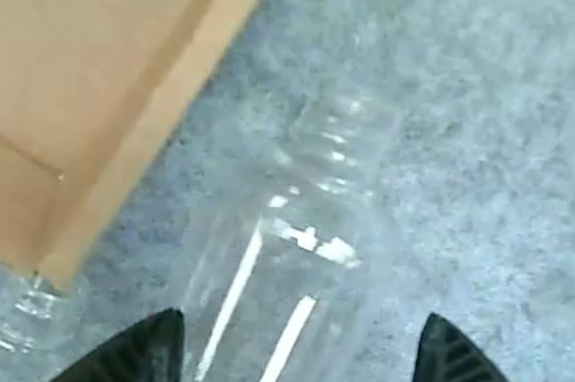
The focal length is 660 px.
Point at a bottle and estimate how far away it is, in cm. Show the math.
Pixel: (282, 264)
Edges: (175, 287), (340, 370)
Span in the image = sqrt((340 - 175)**2 + (370 - 287)**2) = 185 px
Physical span ~ 4.7 cm
Depth = focal length * physical span / span in the image = 660 * 4.7 / 185 = 16.8 cm
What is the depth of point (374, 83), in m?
0.14
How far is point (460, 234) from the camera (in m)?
0.15
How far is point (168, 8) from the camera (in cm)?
13.5
